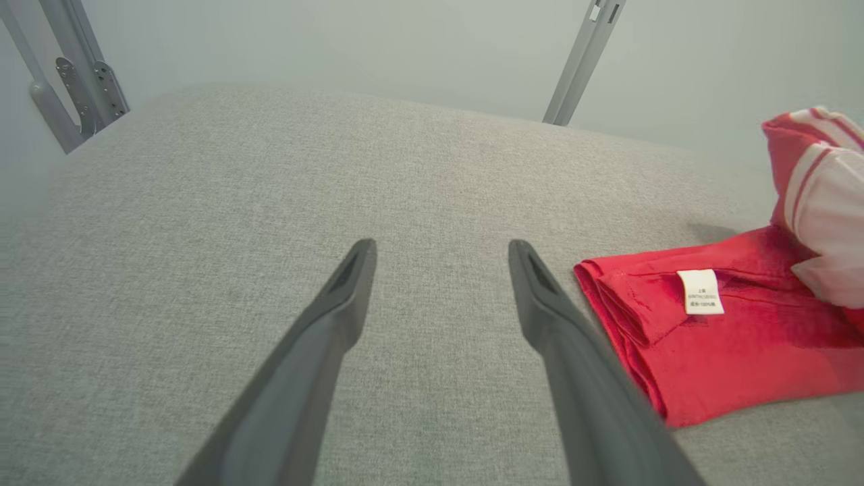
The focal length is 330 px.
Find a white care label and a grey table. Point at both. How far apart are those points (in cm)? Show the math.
White care label: pixel (700, 291), depth ≈ 21.7 cm
Grey table: pixel (271, 188), depth ≈ 25.7 cm
Gap in the image plane ≈ 31.6 cm
Depth gap = 25.7 − 21.7 = 4.0 cm
Straight-line distance = √(gap in the image plane² + depth gap²) = √(31.6² + 4.0²) = 31.9 cm
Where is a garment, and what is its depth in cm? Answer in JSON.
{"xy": [730, 352], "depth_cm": 20.9}
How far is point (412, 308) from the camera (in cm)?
20.5
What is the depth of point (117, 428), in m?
0.14
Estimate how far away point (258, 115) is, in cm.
34.0
